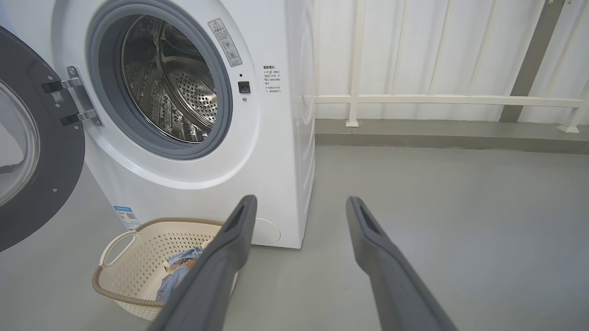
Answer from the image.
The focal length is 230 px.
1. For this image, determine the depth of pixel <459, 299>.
19.0 in or so.
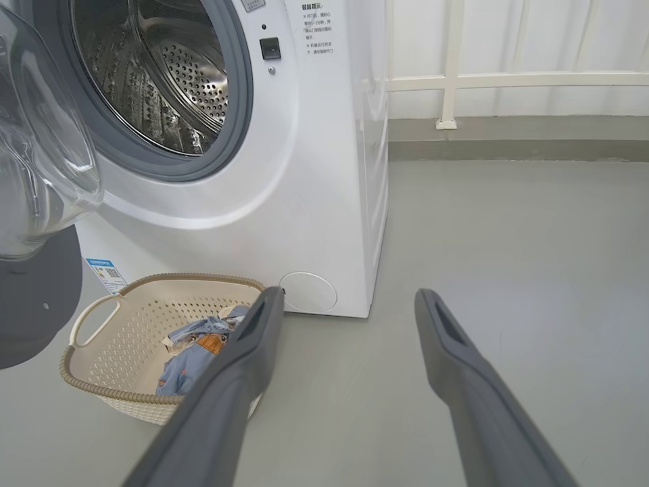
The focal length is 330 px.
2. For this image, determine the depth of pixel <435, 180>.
39.7 in or so.
